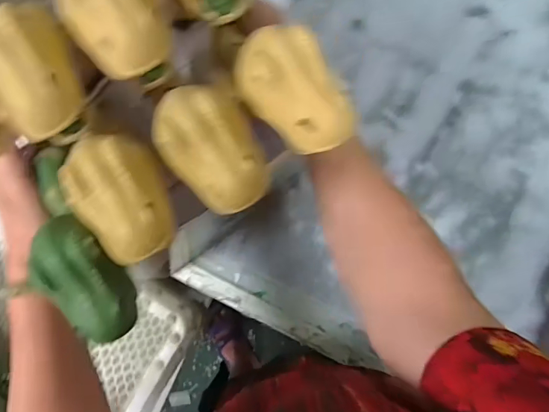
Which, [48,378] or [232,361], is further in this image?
[232,361]

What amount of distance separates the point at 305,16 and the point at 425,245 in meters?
0.427

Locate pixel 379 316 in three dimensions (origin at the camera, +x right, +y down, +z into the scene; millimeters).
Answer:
(71, 75, 299)

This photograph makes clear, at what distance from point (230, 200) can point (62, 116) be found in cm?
9.1

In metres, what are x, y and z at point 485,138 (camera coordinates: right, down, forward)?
(0.260, -0.084, 0.554)

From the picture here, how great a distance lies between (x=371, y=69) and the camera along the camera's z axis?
1.906 ft

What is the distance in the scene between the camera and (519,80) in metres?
0.574

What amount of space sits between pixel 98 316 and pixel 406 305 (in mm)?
191

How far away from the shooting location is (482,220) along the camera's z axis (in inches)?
21.61

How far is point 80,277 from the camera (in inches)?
8.28

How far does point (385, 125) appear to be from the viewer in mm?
571

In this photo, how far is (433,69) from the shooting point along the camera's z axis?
22.55 inches

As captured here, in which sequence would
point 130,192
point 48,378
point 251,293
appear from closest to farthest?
point 130,192 → point 48,378 → point 251,293

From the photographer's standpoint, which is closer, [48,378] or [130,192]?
[130,192]

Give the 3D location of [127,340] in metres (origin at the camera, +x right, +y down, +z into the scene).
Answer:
(-0.213, 0.194, 0.598)

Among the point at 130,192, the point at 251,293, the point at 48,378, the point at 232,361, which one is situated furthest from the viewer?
the point at 232,361

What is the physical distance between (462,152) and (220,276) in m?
0.344

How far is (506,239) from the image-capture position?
21.59 inches

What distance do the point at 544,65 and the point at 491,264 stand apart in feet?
0.881

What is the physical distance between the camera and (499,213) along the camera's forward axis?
550 mm

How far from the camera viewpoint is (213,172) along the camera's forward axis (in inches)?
8.32

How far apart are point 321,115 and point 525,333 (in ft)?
1.522

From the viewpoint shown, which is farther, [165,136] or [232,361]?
[232,361]
